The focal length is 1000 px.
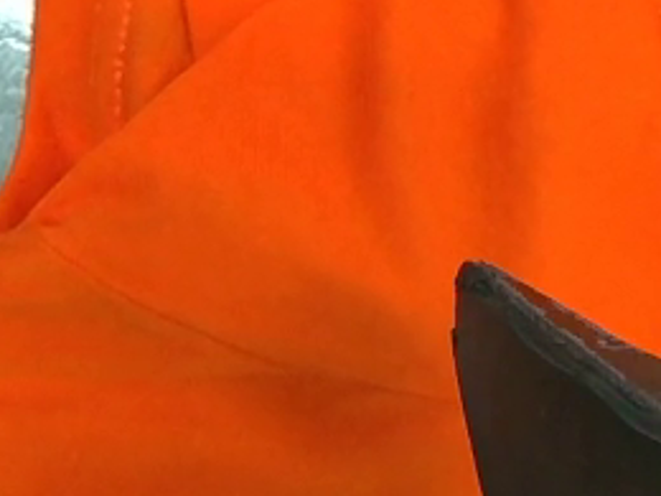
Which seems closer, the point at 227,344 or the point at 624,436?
the point at 624,436

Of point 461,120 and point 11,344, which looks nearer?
point 11,344

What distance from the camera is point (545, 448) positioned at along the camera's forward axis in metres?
0.117

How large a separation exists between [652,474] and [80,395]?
0.181 m

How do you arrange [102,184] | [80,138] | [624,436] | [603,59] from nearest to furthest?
[624,436] < [102,184] < [80,138] < [603,59]

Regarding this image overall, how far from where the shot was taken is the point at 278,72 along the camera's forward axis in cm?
24.9

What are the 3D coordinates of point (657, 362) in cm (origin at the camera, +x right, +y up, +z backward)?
(3.4, -1.2, -11.0)

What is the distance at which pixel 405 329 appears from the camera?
26.1 cm

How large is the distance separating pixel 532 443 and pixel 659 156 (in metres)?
0.174

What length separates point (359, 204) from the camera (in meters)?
0.257

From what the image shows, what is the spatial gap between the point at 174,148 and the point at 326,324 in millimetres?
58

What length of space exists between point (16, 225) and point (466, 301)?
135mm

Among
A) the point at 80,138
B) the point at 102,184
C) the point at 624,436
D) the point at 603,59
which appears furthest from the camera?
the point at 603,59

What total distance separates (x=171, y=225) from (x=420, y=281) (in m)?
0.068

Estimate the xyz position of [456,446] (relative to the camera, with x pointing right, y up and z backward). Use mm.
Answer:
(32, -52, -275)

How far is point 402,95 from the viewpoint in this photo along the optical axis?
25.8 centimetres

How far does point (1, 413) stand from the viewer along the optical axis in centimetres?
24.1

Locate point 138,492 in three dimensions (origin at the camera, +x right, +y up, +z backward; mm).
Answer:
(-49, -62, -255)

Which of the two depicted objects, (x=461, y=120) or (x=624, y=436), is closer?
(x=624, y=436)

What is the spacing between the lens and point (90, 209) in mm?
227

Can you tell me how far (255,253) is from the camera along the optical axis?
0.246 meters

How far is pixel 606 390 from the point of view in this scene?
0.331ft
